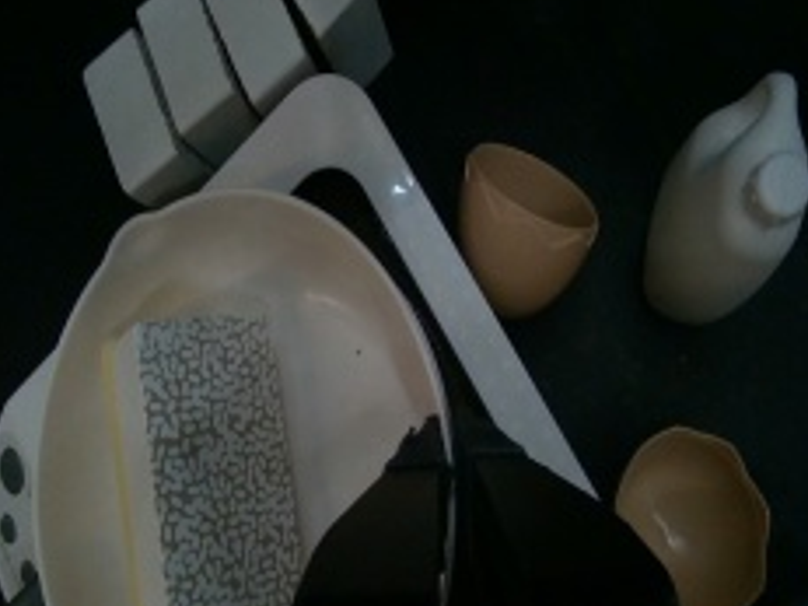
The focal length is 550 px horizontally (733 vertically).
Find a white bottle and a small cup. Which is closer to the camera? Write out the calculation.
White bottle: pixel (736, 187), depth ≈ 14.3 cm
Small cup: pixel (526, 222), depth ≈ 17.7 cm
Compare the depths: 14.3 < 17.7
Answer: white bottle
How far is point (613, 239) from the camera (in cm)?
21.4
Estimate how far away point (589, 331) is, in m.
0.21
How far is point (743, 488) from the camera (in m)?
0.18
